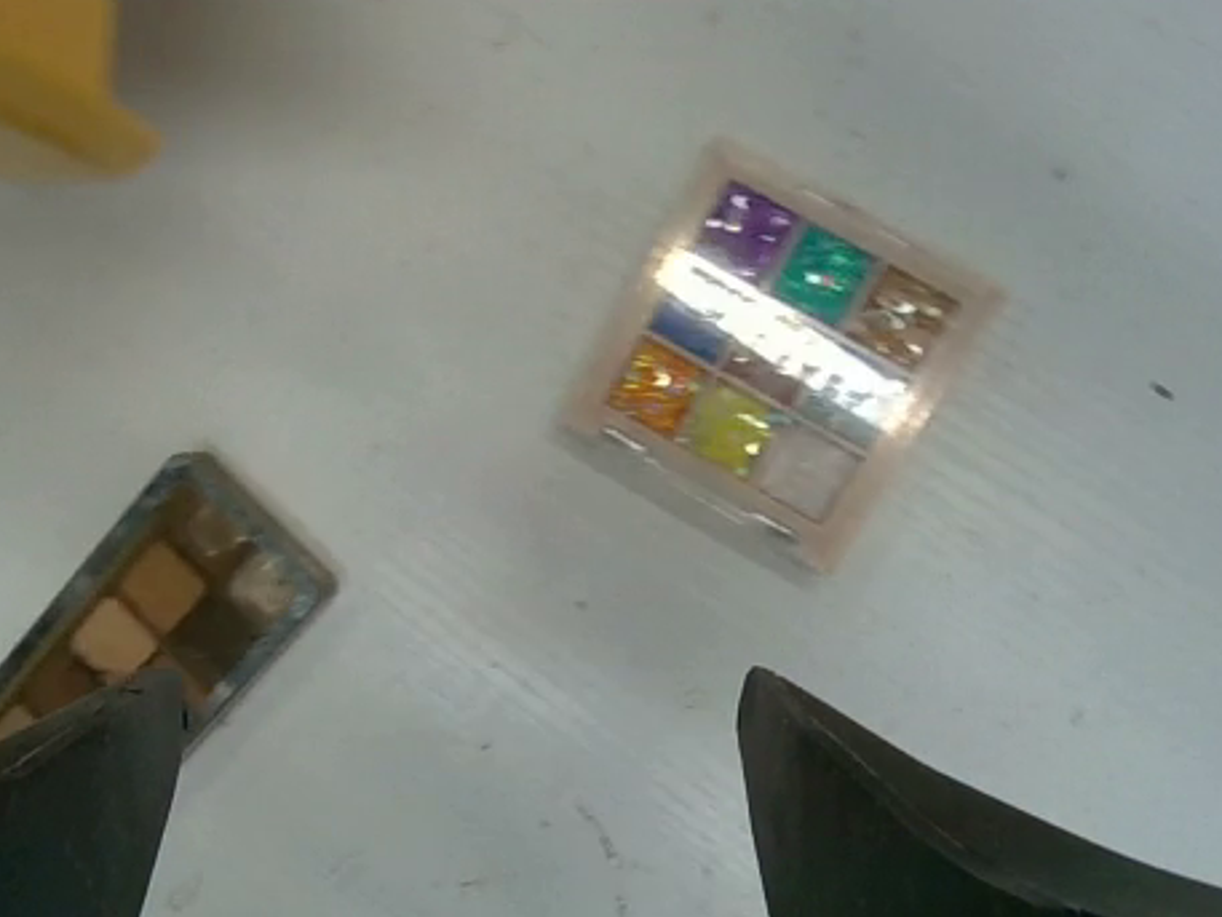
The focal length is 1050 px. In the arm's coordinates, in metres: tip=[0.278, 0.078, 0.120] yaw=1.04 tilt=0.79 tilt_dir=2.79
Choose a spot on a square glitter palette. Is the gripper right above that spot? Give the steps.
Square glitter palette: pixel (784, 343)
Spot straight below the gripper: (555, 595)
Offset right in the image ≈ 0.052 m
Offset up in the image ≈ 0.060 m
Image right, in the arm's axes = (cos(yaw), sin(yaw)) = (cos(1.04), sin(1.04)) = (0.506, 0.862)
Image up, in the arm's axes = (-sin(yaw), cos(yaw)) = (-0.862, 0.506)
Move = offset right × image right + offset up × image up = 0.052 × (0.506, 0.862) + 0.060 × (-0.862, 0.506) = (-0.025, 0.075) m
Target = tip + move = (0.278, 0.078) + (-0.025, 0.075) = (0.253, 0.153) m
Distance to move = √((-0.025)² + 0.075²) = 0.079 m
Lined up (within 0.02 m)? 0.079 ≥ 0.02, so no
